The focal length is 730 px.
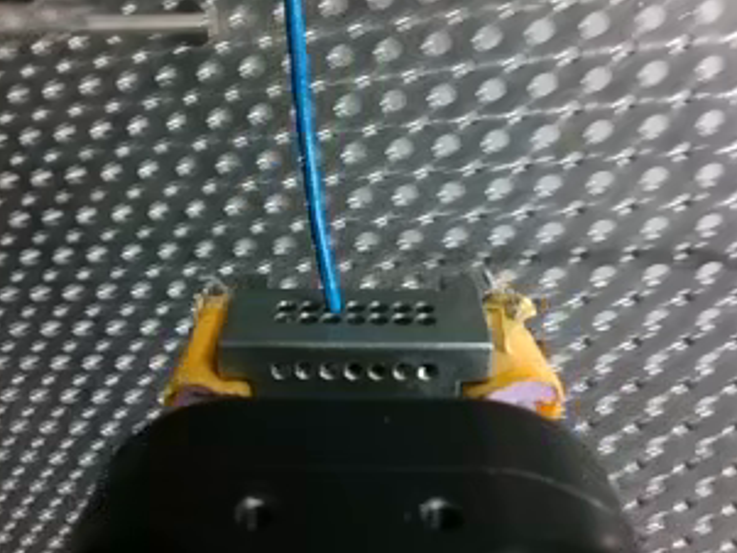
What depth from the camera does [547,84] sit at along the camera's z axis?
0.944ft

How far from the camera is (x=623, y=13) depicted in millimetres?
274

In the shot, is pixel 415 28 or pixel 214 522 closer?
pixel 214 522

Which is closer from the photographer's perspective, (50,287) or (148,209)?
(148,209)

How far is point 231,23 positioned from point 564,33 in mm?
136

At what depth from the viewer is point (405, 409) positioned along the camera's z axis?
0.284ft

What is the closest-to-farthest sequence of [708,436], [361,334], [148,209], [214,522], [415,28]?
[214,522] < [361,334] < [415,28] < [708,436] < [148,209]

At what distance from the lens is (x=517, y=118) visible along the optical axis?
29.5 cm

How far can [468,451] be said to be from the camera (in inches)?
3.17

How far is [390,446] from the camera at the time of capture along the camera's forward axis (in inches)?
3.19

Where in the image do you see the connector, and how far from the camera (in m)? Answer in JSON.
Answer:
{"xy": [351, 331], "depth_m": 0.115}

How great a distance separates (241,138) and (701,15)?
189 mm

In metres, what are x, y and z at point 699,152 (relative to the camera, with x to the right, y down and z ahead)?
(0.126, -0.047, 0.283)

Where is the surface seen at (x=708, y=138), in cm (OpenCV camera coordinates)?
(12.8, -5.2, 28.1)

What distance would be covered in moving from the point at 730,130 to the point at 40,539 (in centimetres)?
43.0

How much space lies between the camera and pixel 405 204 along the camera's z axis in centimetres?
31.8

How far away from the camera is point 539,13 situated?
28.0 centimetres

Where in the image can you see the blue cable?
(309, 133)

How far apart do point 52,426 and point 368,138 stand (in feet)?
0.81
